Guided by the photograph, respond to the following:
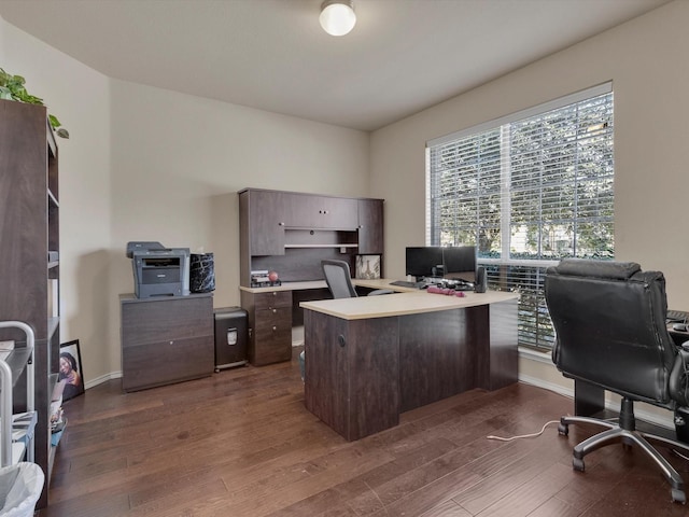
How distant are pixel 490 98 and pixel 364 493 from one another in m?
3.54

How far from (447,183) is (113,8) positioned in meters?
3.32

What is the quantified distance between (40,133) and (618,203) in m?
3.63

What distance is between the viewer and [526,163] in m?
3.35

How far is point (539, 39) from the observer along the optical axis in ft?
9.34

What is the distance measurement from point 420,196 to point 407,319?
6.73ft

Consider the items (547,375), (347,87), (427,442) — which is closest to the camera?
(427,442)

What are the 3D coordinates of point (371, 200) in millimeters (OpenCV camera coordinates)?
(363, -762, 4812)

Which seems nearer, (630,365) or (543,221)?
(630,365)

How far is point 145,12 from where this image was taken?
2488mm

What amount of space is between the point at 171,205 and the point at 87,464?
2.46 meters

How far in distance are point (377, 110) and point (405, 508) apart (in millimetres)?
3957

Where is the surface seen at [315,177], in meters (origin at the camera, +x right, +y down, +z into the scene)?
(-0.37, -1.06, 4.76)

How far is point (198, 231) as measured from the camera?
3.95 m

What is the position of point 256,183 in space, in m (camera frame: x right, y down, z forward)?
(-1.04, -0.89, 4.30)

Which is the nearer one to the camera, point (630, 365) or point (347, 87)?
point (630, 365)

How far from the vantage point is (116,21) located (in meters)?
2.58

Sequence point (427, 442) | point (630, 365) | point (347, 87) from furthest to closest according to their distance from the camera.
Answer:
point (347, 87), point (427, 442), point (630, 365)

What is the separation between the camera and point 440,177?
4230 millimetres

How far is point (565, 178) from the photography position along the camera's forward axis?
10.1 ft

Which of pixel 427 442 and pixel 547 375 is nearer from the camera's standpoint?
pixel 427 442

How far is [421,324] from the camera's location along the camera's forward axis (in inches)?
114

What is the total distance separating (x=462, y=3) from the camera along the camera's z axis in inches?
95.0
